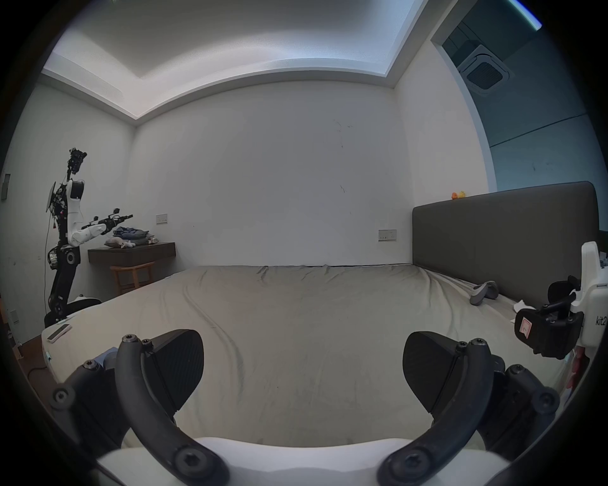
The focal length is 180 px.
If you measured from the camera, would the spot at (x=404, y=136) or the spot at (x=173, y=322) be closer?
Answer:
The spot at (x=173, y=322).
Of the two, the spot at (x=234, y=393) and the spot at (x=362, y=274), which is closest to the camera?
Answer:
The spot at (x=234, y=393).
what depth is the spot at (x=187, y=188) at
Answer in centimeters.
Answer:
144.0 cm.
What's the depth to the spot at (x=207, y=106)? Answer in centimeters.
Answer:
136.4 cm.
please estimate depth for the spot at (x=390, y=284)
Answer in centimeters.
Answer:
93.8 cm.
